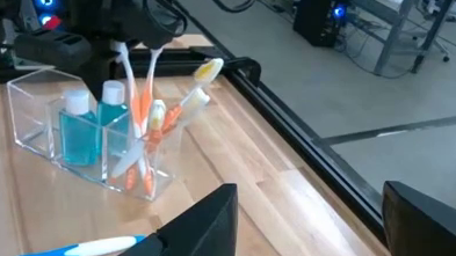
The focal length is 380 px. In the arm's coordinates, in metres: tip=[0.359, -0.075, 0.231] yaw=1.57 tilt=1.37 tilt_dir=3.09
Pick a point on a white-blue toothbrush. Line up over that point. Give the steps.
White-blue toothbrush: pixel (86, 250)
Going straight down, the gripper lands: below the picture
Error right in the picture ≈ -0.140 m
Error up in the picture ≈ 0.151 m
Picture right, in the arm's axes = (cos(yaw), sin(yaw)) = (cos(1.57), sin(1.57)) = (0.001, 1.000)
Picture up, in the arm's axes = (-sin(yaw), cos(yaw)) = (-1.000, 0.001)
Move = error right × picture right + error up × picture up = -0.140 × (0.001, 1.000) + 0.151 × (-1.000, 0.001) = (-0.151, -0.140) m
Goal = tip + move = (0.359, -0.075) + (-0.151, -0.140) = (0.208, -0.215) m
Length of the move = √((-0.151)² + (-0.140)²) = 0.206 m
Lined up before the move (within 0.02 m)? 0.206 ≥ 0.02, so no
